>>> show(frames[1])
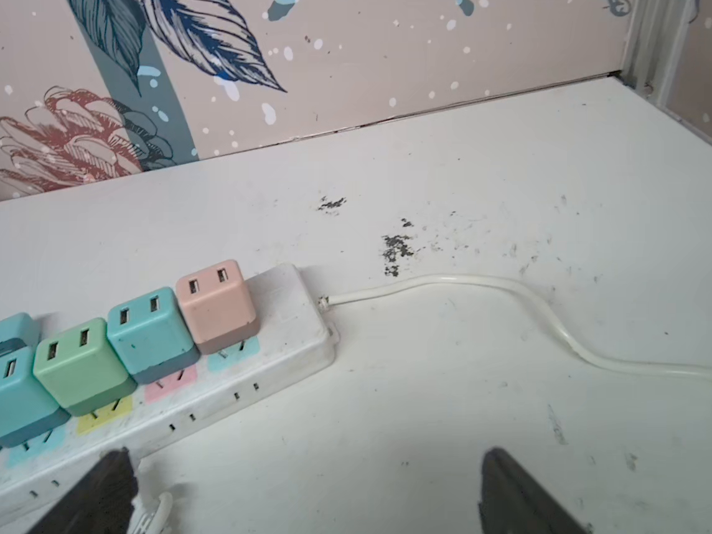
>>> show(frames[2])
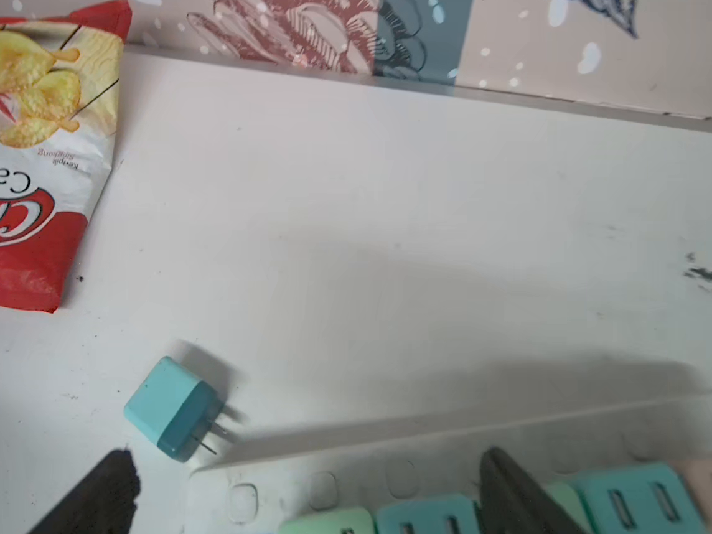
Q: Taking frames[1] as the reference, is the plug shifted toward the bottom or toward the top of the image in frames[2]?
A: Toward the bottom
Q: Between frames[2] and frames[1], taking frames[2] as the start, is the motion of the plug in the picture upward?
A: Yes
